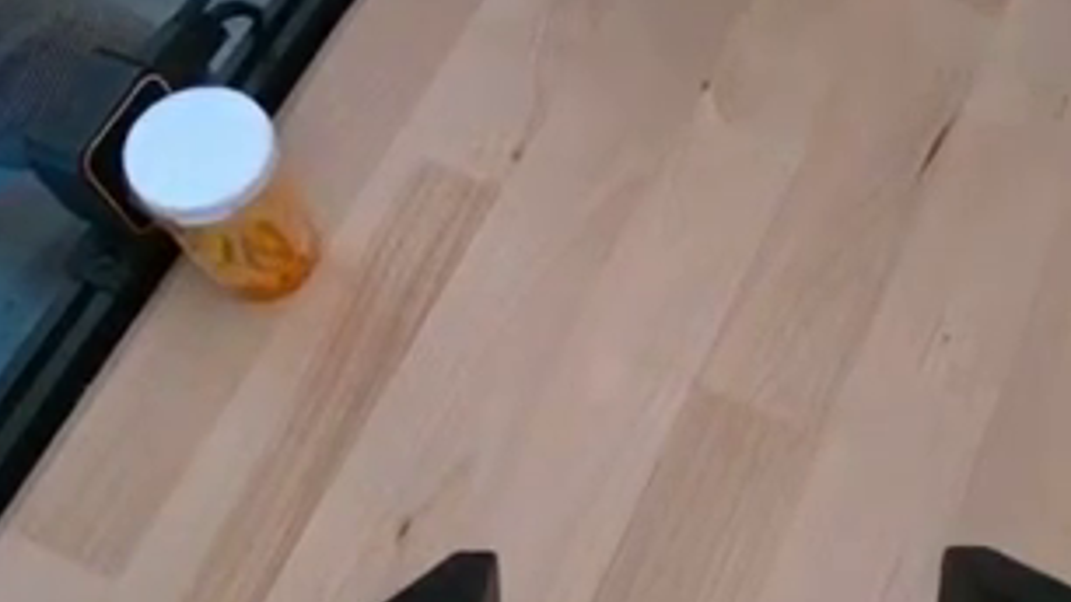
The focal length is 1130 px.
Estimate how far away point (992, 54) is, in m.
0.433
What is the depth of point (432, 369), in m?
0.390
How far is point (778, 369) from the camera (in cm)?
38.5
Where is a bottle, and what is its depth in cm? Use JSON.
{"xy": [204, 176], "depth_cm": 34.2}
